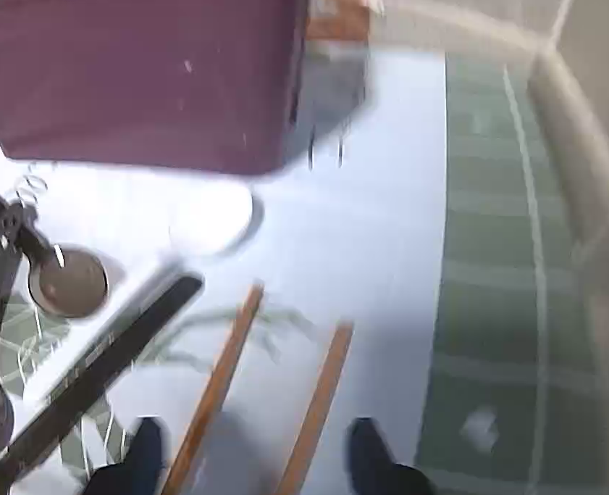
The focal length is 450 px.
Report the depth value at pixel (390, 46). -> ~33.9 centimetres
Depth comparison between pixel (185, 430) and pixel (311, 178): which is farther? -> pixel (311, 178)
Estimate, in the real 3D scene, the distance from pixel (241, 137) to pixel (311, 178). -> ~4.6 centimetres
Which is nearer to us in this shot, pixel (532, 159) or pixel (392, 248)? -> pixel (392, 248)
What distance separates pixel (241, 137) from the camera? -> ~21.0 centimetres
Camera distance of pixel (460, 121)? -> ~27.4 centimetres
